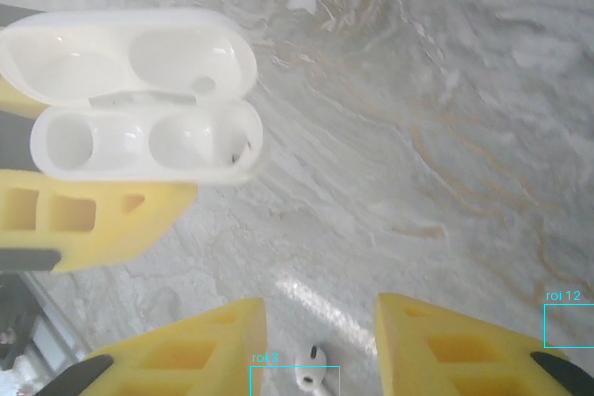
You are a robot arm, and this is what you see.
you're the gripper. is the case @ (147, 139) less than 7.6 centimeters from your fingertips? Yes.
